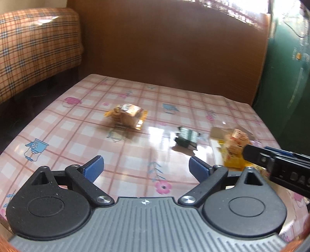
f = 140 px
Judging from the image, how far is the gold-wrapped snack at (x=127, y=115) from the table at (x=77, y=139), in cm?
Close to 14.5 cm.
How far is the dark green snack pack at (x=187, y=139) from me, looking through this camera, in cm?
Close to 35.5 cm.
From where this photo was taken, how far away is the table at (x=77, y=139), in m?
Its depth is about 0.333 m.
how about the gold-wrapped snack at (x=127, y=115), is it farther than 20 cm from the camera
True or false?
True
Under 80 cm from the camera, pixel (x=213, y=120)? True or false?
True
